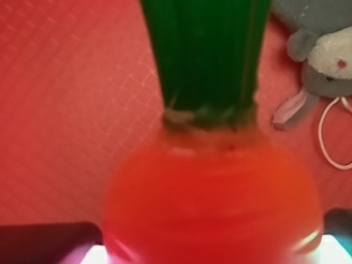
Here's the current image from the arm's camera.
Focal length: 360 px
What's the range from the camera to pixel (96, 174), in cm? 20.0 cm
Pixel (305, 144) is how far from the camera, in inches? 7.7 in
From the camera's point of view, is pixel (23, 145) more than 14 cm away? yes
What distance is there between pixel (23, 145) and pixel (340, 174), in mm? 179 mm
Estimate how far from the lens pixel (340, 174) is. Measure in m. 0.196 m
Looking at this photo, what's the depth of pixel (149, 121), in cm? 19.7 cm
